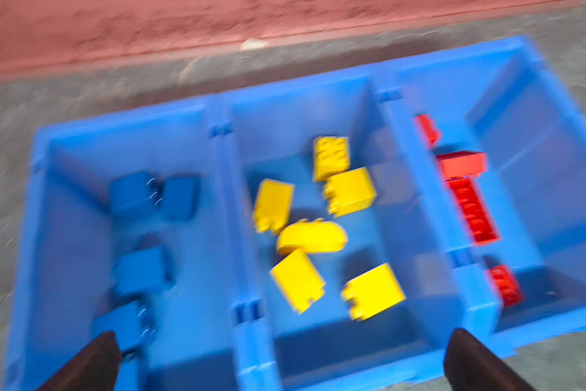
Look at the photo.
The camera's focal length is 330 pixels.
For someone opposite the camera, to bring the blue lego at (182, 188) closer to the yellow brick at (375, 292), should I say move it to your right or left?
left

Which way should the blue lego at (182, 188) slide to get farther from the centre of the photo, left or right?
left

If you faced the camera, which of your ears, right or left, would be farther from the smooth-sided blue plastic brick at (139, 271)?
left

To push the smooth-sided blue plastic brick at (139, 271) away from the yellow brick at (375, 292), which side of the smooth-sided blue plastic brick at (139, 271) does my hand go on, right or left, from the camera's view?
right

